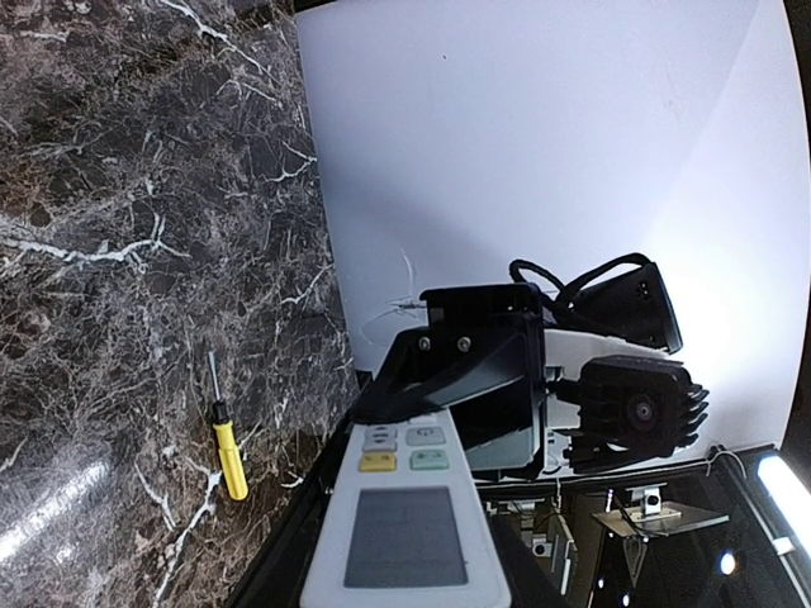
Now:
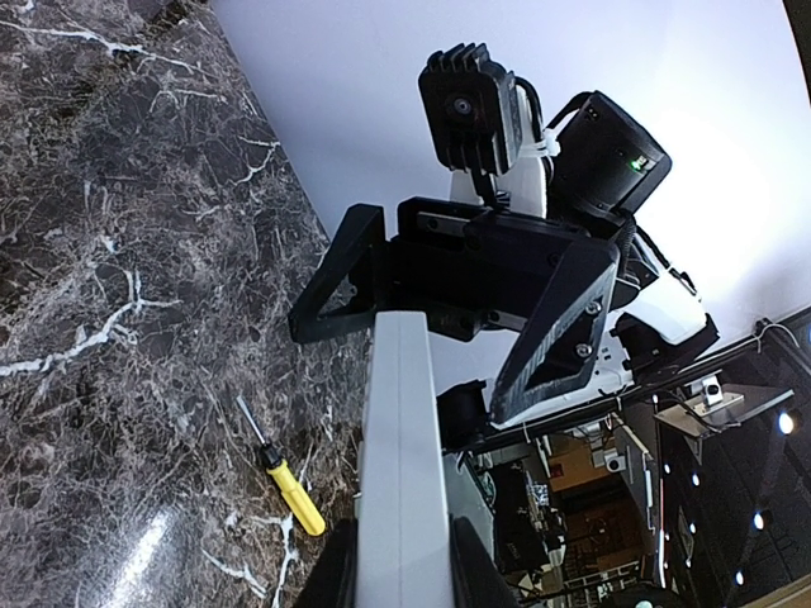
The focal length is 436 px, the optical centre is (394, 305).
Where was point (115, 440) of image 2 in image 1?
[100, 340]
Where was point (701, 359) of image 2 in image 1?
[648, 468]
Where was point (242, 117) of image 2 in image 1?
[291, 126]
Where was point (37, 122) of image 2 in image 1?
[126, 68]
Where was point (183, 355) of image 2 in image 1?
[177, 299]
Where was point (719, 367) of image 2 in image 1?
[664, 481]
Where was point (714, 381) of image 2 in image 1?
[655, 493]
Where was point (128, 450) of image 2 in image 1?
[107, 353]
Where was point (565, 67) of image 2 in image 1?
[588, 164]
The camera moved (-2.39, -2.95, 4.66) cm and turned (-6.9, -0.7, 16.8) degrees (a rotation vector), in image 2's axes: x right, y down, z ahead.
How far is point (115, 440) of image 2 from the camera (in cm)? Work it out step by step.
Match in image 1: (100, 340)
Lens distortion: too large to triangulate
Depth by eye: about 21.7 cm
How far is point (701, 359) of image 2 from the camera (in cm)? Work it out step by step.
Match in image 1: (648, 468)
Lens distortion: too large to triangulate
Depth by eye: about 74.9 cm
